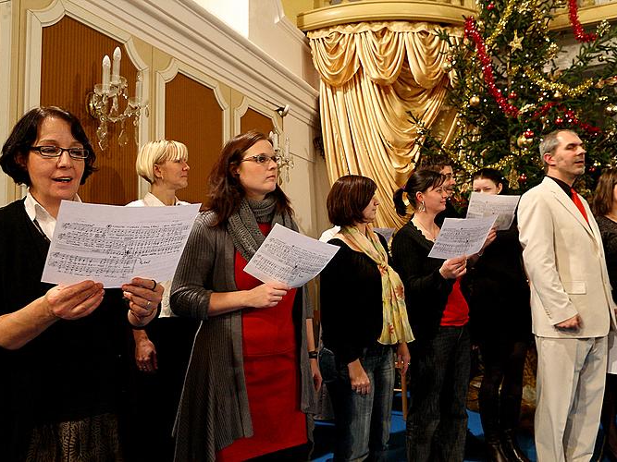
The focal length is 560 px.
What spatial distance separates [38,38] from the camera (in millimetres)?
2326

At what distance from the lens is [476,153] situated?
4760 millimetres

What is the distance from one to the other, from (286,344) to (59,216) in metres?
0.94

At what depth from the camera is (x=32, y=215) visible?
131 cm

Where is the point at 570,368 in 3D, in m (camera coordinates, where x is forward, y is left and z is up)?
(2.61, -1.22, -0.64)

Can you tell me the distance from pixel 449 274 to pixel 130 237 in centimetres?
155

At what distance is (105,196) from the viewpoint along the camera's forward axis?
2.72 m

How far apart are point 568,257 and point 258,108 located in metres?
2.62

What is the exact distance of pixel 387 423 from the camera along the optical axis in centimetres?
233

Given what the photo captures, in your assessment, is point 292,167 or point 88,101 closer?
point 88,101

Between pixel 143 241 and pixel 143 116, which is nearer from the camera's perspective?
pixel 143 241

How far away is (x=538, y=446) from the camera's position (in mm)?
2668

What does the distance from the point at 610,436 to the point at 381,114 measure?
10.8ft

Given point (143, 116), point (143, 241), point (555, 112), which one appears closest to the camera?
point (143, 241)

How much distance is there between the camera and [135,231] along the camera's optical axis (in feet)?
3.78

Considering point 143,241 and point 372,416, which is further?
point 372,416

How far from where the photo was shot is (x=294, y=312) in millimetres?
1878

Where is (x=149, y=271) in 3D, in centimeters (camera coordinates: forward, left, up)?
(122, 35, -9)

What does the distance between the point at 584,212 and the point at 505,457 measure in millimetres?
1348

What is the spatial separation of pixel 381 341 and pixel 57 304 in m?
1.47

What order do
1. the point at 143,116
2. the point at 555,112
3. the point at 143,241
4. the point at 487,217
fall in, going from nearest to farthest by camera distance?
the point at 143,241, the point at 487,217, the point at 143,116, the point at 555,112

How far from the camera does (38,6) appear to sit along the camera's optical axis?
91.9 inches

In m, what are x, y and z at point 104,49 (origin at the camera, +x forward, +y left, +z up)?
(2.74, 1.01, 0.90)
